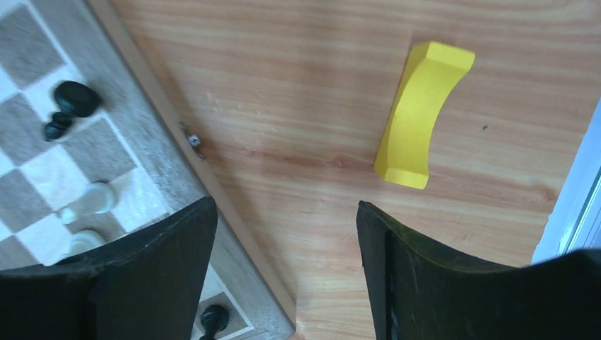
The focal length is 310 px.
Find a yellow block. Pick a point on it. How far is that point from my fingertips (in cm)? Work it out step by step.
Where the fingertips would meet: at (285, 205), depth ~ 14.9 cm
Yellow block: at (439, 63), depth ~ 15.3 cm
Ahead = object depth - fingertip depth = 15.3 - 14.9 = 0.4 cm
Right of the fingertips ~ 7.8 cm
Down from the fingertips ~ -7.1 cm
Total distance = sqrt(ahead**2 + right**2 + down**2) = sqrt(0.4**2 + 7.8**2 + (-7.1)**2) = 10.6 cm
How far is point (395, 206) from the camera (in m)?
0.201
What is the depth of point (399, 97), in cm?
17.4
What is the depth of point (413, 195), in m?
0.199
